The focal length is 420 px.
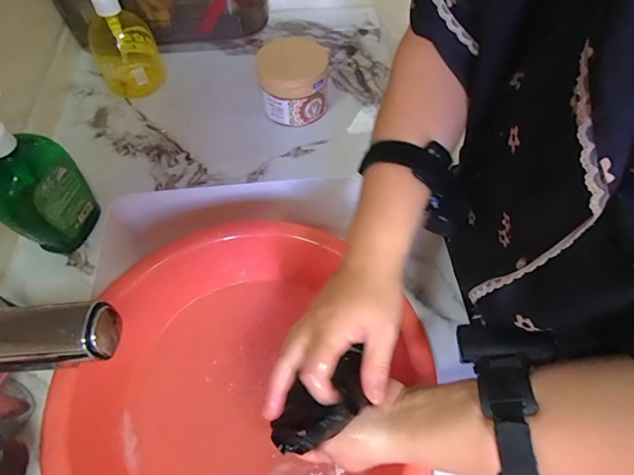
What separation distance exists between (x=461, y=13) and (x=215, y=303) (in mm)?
400

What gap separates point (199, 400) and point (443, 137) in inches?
14.61

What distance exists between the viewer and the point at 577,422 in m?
0.261

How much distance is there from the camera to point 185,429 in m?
0.444

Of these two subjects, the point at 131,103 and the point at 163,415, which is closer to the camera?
the point at 163,415

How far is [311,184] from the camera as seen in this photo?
0.551 meters

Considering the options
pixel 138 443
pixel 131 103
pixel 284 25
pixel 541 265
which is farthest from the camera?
pixel 284 25

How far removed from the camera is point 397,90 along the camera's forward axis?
0.360 m

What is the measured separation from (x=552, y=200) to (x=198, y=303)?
403 millimetres

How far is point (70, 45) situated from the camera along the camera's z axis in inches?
25.48

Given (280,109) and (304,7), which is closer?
(280,109)

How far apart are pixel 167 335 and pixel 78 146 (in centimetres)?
29.4

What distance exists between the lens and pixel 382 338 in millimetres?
326

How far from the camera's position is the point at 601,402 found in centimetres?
25.9

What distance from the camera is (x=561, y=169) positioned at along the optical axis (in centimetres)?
35.3

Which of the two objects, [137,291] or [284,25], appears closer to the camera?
[137,291]

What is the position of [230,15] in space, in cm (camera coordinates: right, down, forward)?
(-13.0, -33.5, 63.2)

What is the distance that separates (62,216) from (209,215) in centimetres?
17.2

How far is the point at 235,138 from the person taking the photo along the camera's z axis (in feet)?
2.279

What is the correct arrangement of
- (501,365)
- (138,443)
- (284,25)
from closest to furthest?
1. (501,365)
2. (138,443)
3. (284,25)

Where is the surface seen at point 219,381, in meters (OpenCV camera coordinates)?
(-0.109, 0.162, 0.467)

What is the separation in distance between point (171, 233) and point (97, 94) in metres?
0.259

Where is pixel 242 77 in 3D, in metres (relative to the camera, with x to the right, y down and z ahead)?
(-0.121, -0.260, 0.678)
